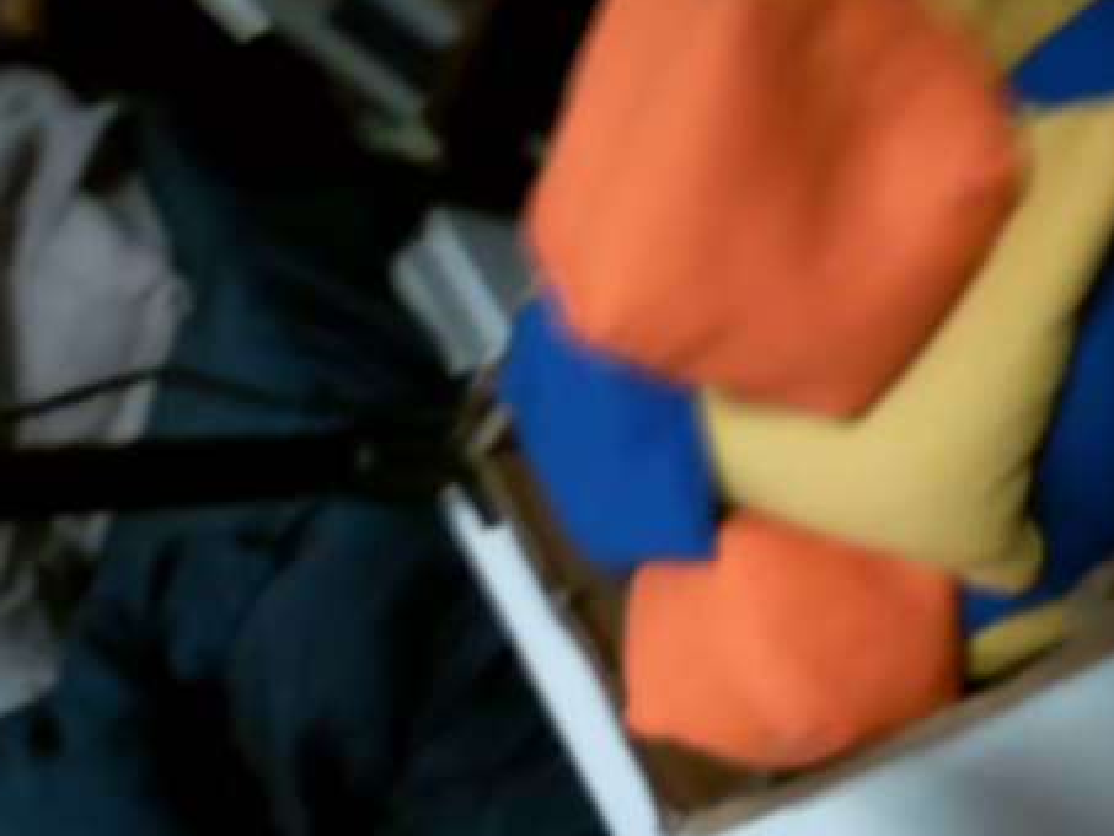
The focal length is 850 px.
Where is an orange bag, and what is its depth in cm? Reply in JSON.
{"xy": [778, 655], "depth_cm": 18.4}
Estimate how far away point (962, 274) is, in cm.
14.0
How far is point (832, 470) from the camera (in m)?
0.170
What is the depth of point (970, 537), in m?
0.170
